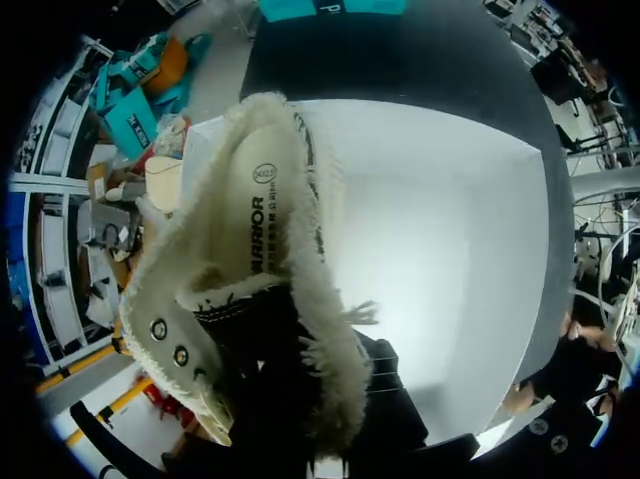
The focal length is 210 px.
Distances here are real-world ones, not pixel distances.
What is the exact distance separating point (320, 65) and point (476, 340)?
0.497 m

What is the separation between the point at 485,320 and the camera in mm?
235

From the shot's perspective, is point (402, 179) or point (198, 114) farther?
point (198, 114)

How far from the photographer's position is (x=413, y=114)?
0.121 meters

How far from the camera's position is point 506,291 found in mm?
230

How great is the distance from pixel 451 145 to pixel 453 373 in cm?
33.2

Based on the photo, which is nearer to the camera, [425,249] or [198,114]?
[425,249]

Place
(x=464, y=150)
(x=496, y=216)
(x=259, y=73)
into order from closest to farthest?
(x=464, y=150), (x=496, y=216), (x=259, y=73)

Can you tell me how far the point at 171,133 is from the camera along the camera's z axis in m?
0.936

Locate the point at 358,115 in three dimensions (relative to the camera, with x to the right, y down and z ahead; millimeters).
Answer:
(27, -90, 133)

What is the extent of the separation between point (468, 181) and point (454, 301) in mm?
167

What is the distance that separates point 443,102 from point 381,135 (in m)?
0.190

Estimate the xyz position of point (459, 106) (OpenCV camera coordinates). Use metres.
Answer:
(0.214, -0.211, 0.228)

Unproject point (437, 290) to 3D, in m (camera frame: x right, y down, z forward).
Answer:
(0.154, 0.066, 0.242)

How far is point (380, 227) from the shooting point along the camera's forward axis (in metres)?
0.246

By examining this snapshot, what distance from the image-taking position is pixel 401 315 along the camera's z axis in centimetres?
24.7

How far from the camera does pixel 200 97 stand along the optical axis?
0.985 meters

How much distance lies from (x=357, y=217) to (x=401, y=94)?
20.0 cm

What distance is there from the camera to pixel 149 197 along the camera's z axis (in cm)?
88.2

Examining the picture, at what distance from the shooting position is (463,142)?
0.477 ft

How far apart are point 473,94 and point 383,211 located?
0.927ft

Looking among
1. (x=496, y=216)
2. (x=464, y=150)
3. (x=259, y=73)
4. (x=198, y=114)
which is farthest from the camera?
(x=198, y=114)
